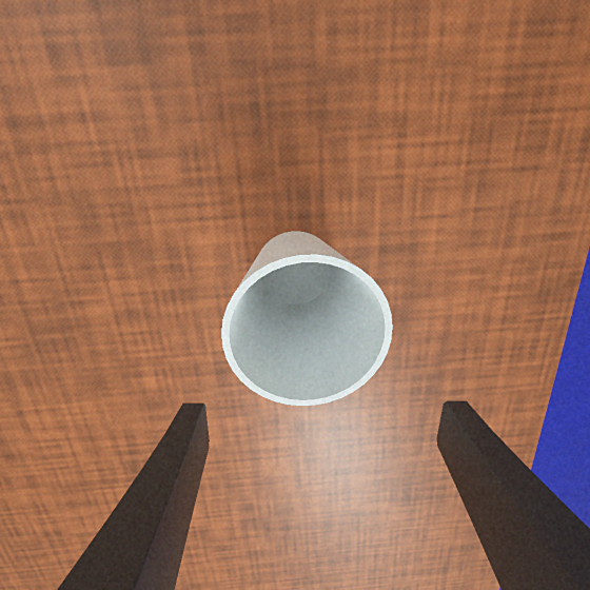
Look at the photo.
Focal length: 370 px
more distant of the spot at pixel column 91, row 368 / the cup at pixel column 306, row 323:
The spot at pixel column 91, row 368
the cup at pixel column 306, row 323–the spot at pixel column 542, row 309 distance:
16.6 cm
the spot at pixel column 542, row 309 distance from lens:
25.1 cm
